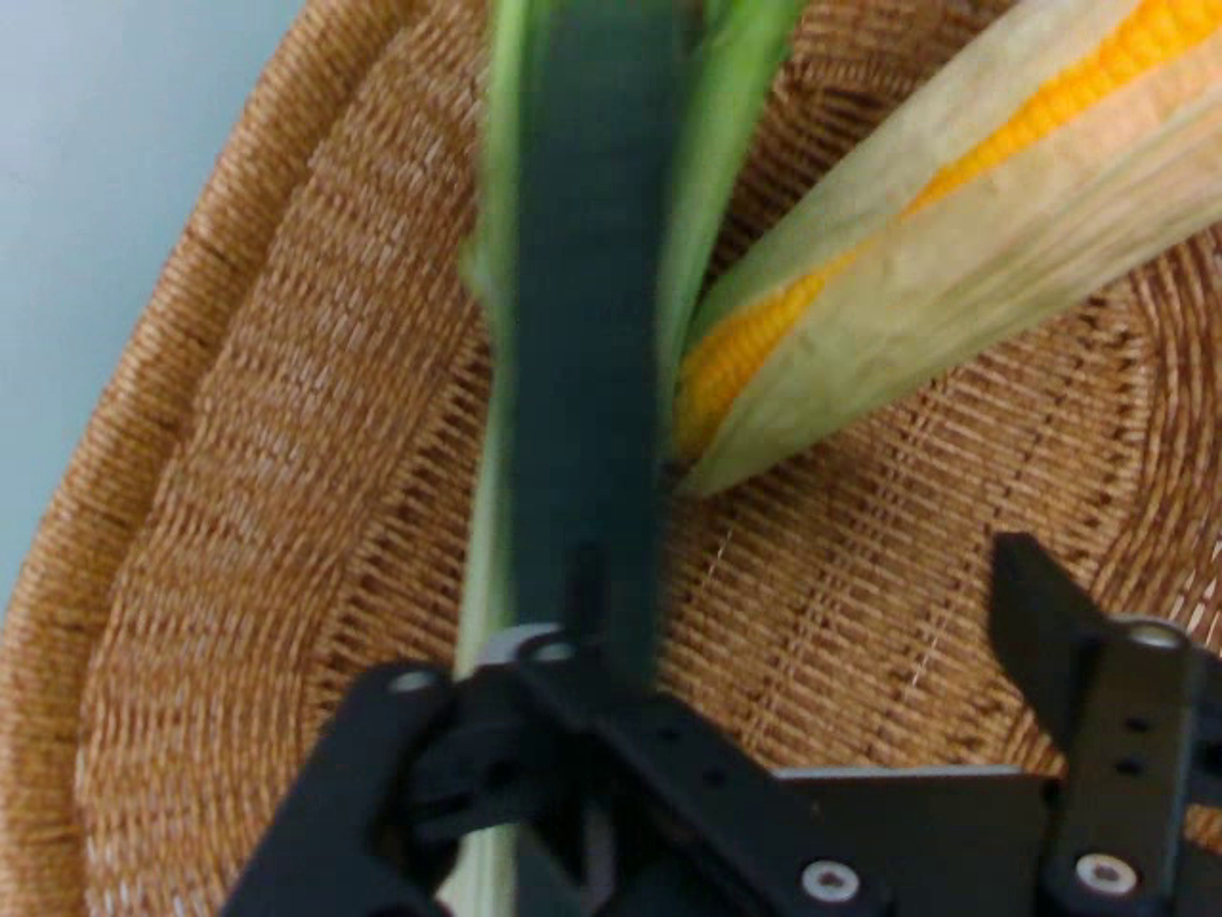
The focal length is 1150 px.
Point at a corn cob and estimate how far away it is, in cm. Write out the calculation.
Location: (917, 249)
Endpoints: (883, 122), (1007, 337)
Size in the image = √((1007 − 883)² + (337 − 122)²) = 248 px
True size ≈ 5.0 cm
Distance from the camera = focal length × true size / size in the image = 1150 × 5.0 / 248 = 23.2 cm
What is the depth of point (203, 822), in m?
0.307
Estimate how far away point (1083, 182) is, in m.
0.204
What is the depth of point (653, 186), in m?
0.261
